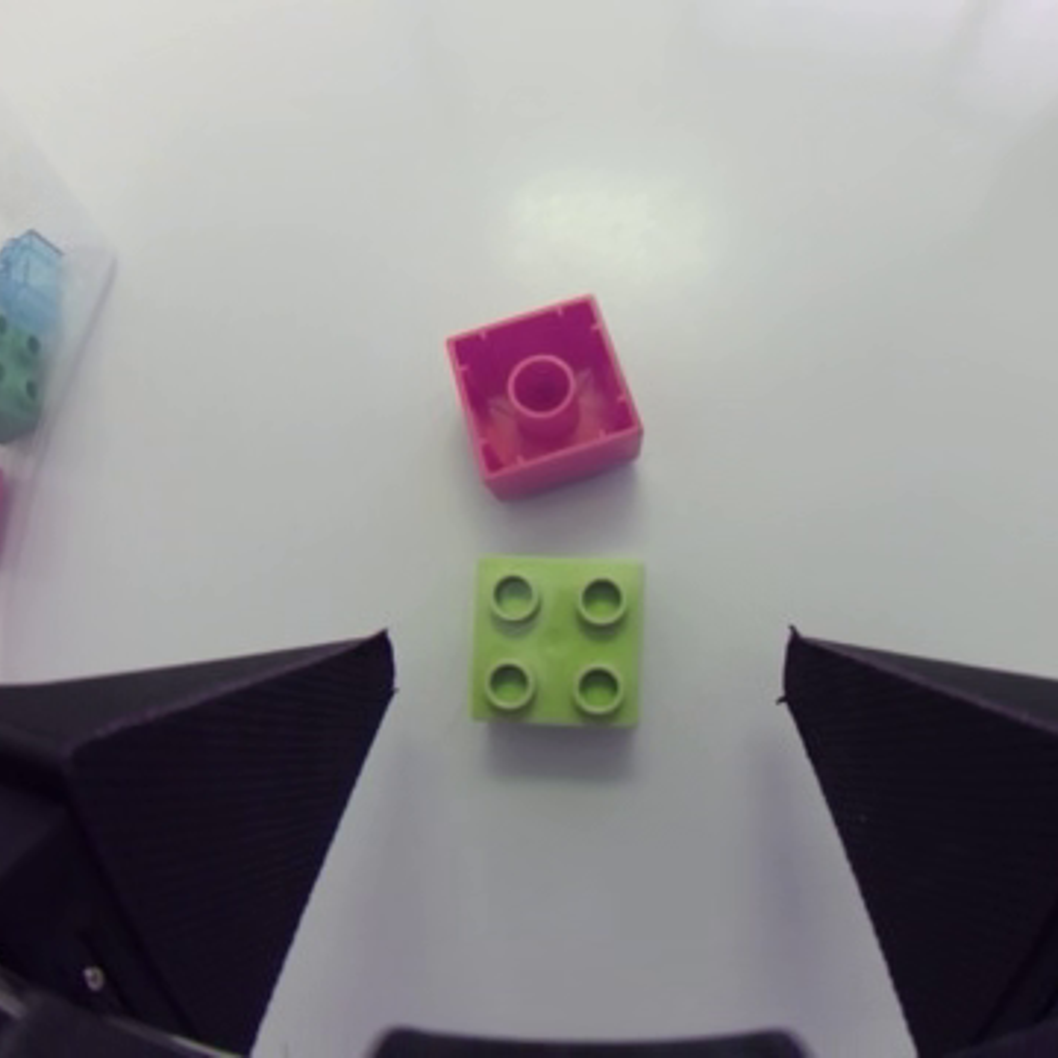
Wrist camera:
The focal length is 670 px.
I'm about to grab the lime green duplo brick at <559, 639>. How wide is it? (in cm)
around 3.0cm
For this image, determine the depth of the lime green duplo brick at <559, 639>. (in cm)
around 12.0cm
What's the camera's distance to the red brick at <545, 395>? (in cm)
around 13.5cm
